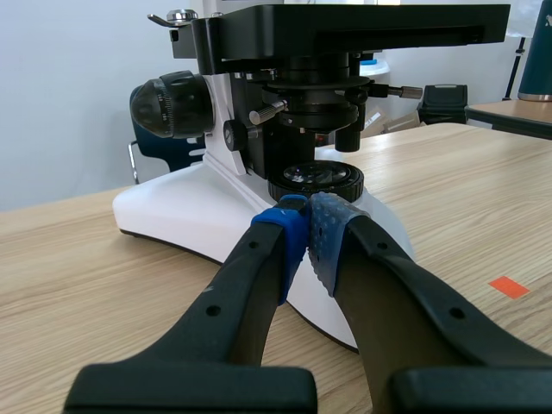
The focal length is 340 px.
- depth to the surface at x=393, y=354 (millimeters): 82
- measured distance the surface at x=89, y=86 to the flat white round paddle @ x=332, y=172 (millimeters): No flat white round paddle in view
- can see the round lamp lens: Yes
